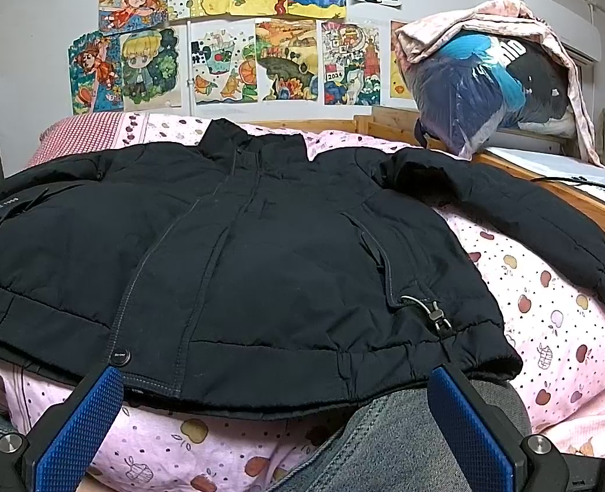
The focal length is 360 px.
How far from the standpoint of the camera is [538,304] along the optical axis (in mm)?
332

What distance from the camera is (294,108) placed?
4.840 feet

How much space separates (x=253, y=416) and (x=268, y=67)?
4.744ft

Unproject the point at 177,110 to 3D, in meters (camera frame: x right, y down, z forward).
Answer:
(-0.511, -0.570, 1.378)

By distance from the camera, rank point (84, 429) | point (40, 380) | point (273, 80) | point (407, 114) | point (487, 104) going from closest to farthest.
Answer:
1. point (84, 429)
2. point (40, 380)
3. point (487, 104)
4. point (407, 114)
5. point (273, 80)

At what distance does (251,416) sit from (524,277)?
0.321 meters

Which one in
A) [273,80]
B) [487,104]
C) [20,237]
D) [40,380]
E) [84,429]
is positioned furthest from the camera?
[273,80]

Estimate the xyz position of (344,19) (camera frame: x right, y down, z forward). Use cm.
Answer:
(19.9, -97.5, 134.1)

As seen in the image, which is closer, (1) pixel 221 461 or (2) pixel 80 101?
(1) pixel 221 461

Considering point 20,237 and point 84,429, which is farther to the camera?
point 20,237

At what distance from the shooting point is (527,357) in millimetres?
306

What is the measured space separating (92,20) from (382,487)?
5.689 feet

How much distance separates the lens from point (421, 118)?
89.6 centimetres

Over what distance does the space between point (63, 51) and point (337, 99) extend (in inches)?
48.75

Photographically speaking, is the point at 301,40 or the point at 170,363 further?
the point at 301,40

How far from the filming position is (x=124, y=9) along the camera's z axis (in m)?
1.147

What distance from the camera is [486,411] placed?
8.4 cm

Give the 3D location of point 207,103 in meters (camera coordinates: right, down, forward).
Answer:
(-0.386, -0.597, 1.392)

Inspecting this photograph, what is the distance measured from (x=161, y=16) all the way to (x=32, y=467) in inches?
63.29

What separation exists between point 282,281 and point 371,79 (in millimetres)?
1458

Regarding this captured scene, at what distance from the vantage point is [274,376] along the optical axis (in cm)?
23.8

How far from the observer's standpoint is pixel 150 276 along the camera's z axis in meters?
0.280

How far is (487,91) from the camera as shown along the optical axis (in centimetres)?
71.7
